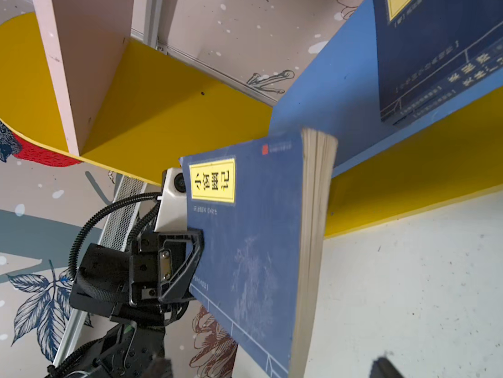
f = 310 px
Should the gripper move right or left so that it ends up farther from the yellow label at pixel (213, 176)?
right
Would a 300 millimetres advance along the gripper axis move the fingertips beyond the level of the book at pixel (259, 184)?
yes
Does the book lie off the gripper's aim line by more than 20 millimetres?
no
